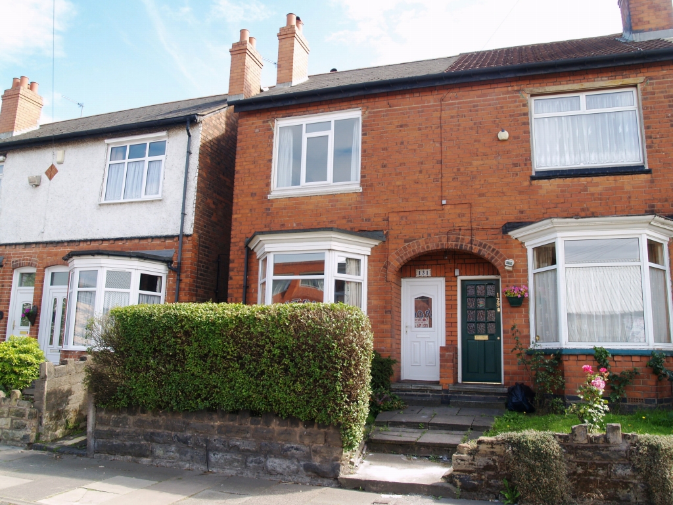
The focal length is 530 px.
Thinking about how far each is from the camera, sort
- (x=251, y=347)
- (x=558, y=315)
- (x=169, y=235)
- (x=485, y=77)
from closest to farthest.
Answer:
(x=251, y=347) < (x=558, y=315) < (x=485, y=77) < (x=169, y=235)

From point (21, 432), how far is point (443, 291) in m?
7.69

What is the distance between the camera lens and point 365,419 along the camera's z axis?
263 inches

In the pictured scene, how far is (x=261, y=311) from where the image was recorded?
6.95 metres

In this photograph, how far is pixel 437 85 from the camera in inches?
415

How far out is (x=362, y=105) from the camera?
36.3ft

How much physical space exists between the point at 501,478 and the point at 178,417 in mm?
4217

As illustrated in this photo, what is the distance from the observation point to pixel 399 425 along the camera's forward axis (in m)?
7.97

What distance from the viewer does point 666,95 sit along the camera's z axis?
9367 mm

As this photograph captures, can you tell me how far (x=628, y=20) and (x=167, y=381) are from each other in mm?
11690

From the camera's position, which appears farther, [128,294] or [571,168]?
[128,294]

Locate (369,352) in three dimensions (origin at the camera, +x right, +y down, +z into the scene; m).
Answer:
(0.41, 1.28, 6.80)

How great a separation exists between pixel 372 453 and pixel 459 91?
275 inches

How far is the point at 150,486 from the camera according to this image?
6.36 meters

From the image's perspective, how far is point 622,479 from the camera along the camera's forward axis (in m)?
5.38

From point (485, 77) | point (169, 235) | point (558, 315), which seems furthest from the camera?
point (169, 235)

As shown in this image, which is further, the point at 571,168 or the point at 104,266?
the point at 104,266

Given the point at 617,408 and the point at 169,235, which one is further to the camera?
the point at 169,235

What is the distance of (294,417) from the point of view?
6648 millimetres

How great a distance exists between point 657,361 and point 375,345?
4511 millimetres

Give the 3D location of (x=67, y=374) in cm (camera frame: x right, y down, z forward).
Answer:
(-446, 202, 884)

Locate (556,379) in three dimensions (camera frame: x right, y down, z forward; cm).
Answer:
(340, 197, 827)

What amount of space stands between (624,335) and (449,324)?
300 centimetres
